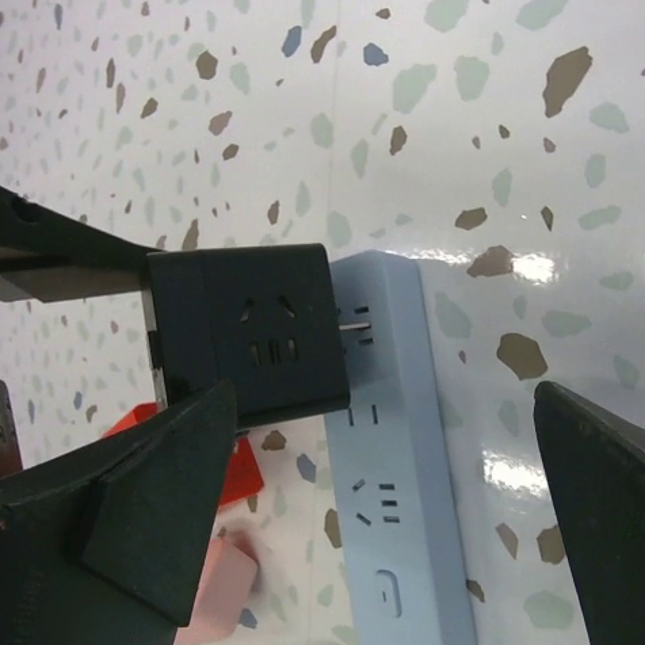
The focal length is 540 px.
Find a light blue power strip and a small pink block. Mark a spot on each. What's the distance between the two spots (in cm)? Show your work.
Light blue power strip: pixel (399, 485), depth ≈ 20.4 cm
Small pink block: pixel (216, 594), depth ≈ 26.7 cm
Offset in the image plane ≈ 11.7 cm
Depth offset = 26.7 − 20.4 = 6.3 cm
Total distance = √(offset in the image plane² + depth offset²) = √(11.7² + 6.3²) = 13.3 cm
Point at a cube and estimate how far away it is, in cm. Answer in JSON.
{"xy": [250, 336], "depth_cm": 17.0}
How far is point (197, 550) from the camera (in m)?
0.120
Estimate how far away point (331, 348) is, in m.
0.181
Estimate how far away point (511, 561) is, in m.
0.210
